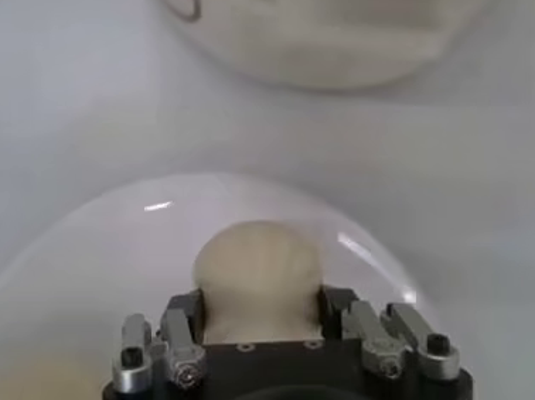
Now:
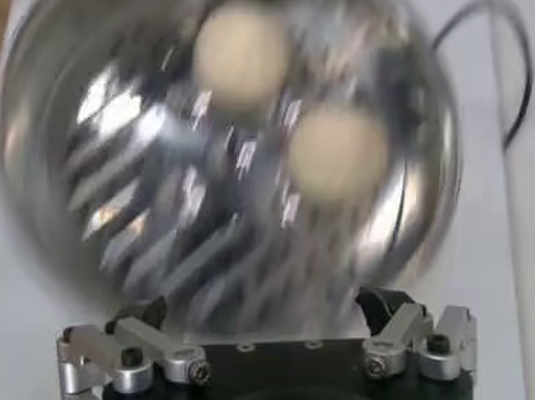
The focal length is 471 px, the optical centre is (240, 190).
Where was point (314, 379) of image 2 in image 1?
on the gripper
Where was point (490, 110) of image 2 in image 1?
out of view
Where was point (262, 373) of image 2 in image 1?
on the gripper
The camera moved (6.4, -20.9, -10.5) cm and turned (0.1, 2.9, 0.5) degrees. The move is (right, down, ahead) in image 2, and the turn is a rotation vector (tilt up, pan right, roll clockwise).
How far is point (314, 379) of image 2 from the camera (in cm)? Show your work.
In image 1: it moves with the camera, so can't triangulate
Estimated depth: about 14.4 cm
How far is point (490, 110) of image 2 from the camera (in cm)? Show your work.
In image 1: out of view, so can't triangulate
Estimated depth: about 53.9 cm
